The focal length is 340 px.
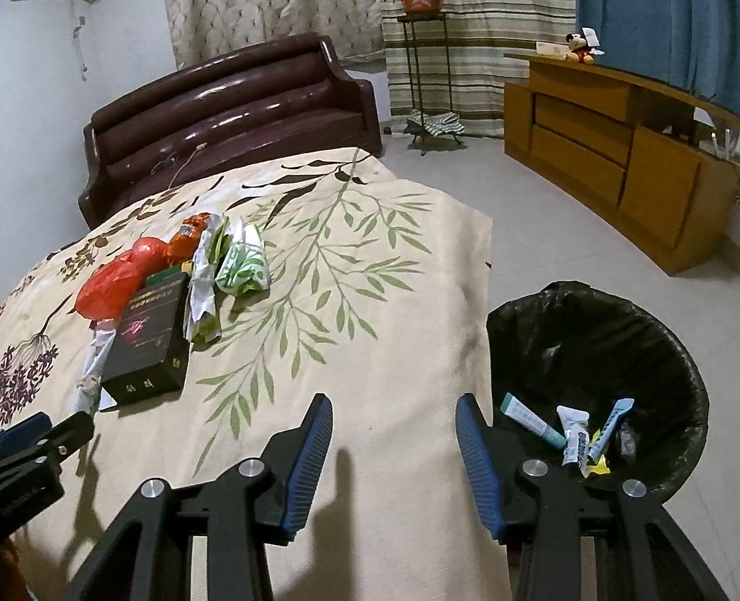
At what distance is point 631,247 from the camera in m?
1.10

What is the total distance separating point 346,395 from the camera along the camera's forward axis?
15.1 centimetres

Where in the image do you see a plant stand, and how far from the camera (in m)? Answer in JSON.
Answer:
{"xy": [414, 73], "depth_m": 1.991}

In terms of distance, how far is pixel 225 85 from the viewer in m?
1.89

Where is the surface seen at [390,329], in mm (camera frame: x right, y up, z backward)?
(11, -15, -176)

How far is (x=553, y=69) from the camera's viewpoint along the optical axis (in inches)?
45.25

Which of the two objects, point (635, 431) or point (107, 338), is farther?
point (635, 431)

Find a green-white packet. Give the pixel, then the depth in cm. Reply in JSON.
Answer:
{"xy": [245, 263], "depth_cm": 21.6}

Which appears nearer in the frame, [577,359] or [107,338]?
[107,338]

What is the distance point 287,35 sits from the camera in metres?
1.94

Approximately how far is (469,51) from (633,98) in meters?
1.39

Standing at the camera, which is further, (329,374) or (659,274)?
(659,274)

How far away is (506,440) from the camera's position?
8.5 centimetres

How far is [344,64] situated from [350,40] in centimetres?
20.8

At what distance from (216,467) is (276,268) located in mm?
150

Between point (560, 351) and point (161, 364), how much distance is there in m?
0.36

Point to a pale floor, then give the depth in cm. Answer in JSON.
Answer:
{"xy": [506, 193], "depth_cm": 152.9}

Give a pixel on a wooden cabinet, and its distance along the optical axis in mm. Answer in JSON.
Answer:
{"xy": [617, 143], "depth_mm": 999}

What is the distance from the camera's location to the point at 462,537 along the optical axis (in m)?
0.10

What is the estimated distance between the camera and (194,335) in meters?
0.19

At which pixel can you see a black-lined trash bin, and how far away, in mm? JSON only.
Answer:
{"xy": [606, 349], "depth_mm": 305}

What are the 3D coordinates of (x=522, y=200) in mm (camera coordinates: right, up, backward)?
(711, 480, -1464)
